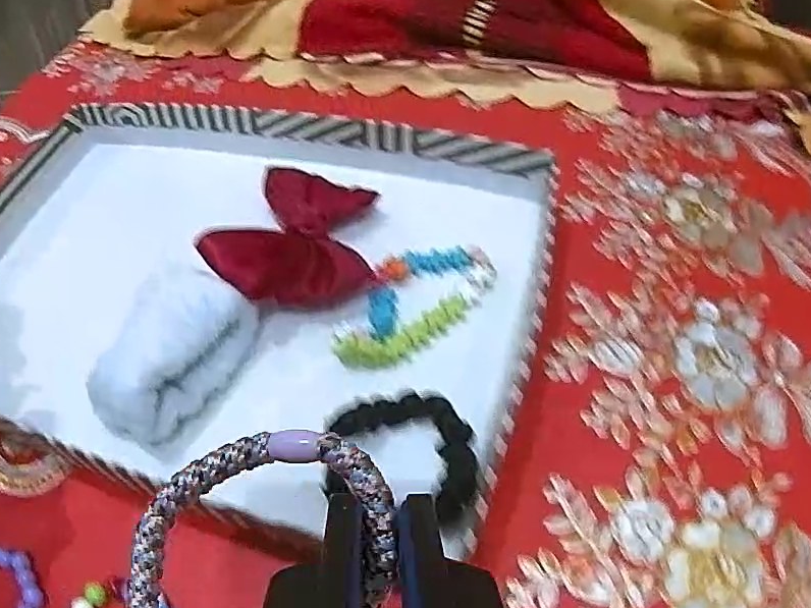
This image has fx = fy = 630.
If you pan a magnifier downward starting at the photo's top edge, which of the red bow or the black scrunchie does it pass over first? the red bow
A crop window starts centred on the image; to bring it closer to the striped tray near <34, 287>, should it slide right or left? left
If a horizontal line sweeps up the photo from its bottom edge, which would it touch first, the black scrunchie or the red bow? the black scrunchie
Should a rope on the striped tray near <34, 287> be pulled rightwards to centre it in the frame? yes
